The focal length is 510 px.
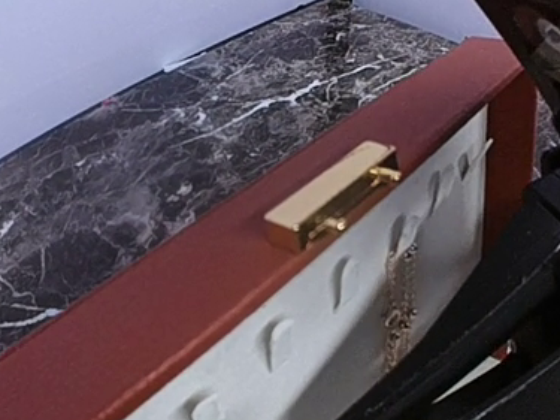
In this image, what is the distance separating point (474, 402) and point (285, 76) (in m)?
0.496

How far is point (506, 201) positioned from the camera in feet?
0.642

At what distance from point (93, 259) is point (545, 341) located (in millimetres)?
332

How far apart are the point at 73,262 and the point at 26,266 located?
0.132 ft

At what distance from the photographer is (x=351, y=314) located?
5.49 inches

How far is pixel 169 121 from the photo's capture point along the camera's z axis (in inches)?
19.64

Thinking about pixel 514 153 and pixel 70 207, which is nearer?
pixel 514 153

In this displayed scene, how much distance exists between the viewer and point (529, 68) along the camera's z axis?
0.264 feet

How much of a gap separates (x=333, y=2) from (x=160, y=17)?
0.970ft

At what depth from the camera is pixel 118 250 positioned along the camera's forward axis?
379 mm

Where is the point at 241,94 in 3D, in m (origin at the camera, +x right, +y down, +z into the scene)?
(-0.041, -0.123, 0.538)

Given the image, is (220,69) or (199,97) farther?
(220,69)

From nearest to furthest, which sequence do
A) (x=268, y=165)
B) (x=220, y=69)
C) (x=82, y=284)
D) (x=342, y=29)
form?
(x=82, y=284)
(x=268, y=165)
(x=220, y=69)
(x=342, y=29)

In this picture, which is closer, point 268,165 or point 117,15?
point 268,165

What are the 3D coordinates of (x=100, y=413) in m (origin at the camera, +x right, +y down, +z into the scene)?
(-0.026, 0.030, 0.069)

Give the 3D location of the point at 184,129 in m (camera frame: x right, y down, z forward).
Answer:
(-0.093, -0.079, 0.492)

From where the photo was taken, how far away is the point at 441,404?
0.113 metres

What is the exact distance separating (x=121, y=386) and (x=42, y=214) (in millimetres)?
376

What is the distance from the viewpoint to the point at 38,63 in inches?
18.42

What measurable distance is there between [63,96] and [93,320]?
49.4cm

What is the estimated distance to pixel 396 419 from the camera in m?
0.108

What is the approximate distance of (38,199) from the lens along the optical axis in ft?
1.363

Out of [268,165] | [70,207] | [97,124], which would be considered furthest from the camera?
[97,124]
